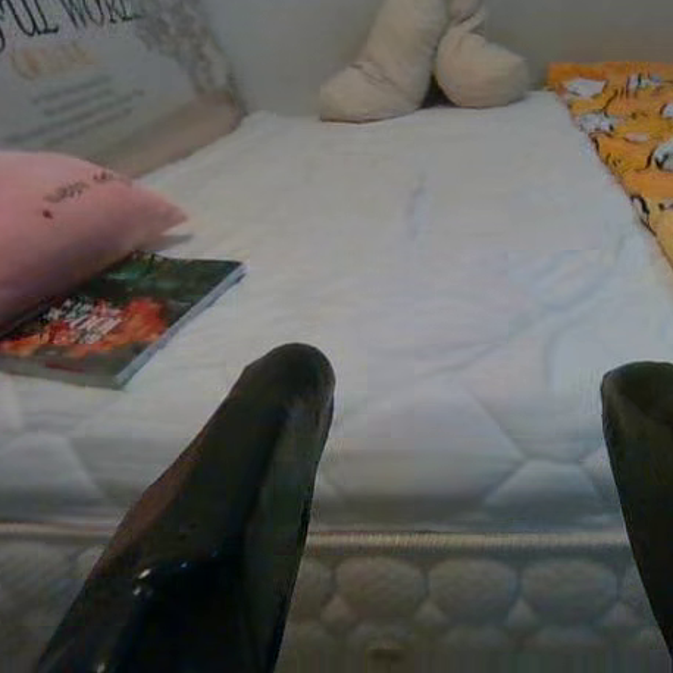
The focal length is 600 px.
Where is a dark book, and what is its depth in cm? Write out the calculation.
Pixel: (112, 318)
Edge pixels: (31, 375), (231, 260)
Apparent size = √((231 − 31)² + (375 − 260)²) = 231 px
Real size ≈ 21.2 cm
Distance from the camera = focal length × real size ÷ apparent size = 600 × 21.2 ÷ 231 = 55.1 cm
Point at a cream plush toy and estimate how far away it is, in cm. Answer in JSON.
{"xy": [428, 49], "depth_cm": 127.9}
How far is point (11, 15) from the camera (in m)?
0.872
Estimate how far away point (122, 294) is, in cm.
58.3
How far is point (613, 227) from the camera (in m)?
0.647
